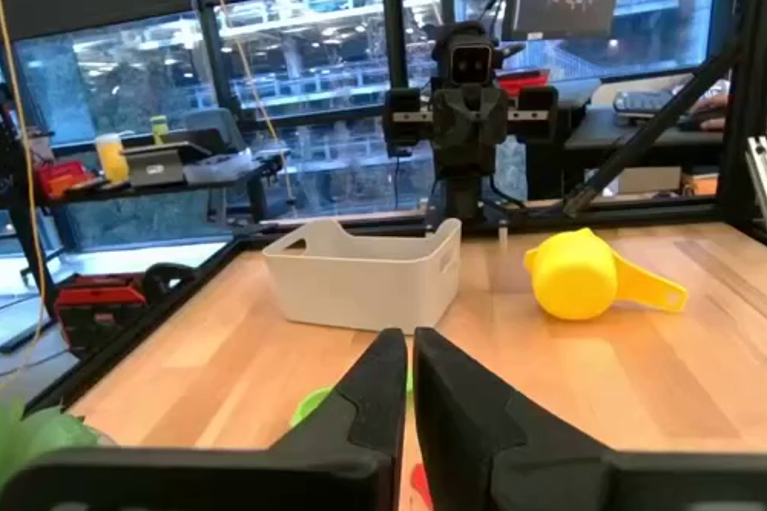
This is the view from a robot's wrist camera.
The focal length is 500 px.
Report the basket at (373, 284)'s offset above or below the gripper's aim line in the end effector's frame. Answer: down by 13.1 centimetres
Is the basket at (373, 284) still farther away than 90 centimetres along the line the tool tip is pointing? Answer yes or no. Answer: no
